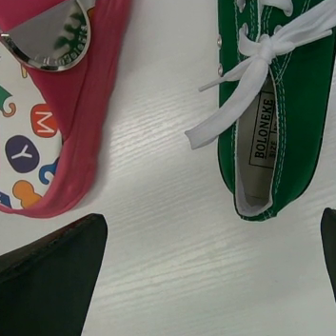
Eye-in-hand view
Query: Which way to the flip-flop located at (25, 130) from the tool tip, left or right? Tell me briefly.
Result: For alignment with the flip-flop located at (25, 130), the direction of travel is left.
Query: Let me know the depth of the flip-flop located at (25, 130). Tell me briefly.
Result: Seen from the camera, the flip-flop located at (25, 130) lies at a depth of 254 millimetres.
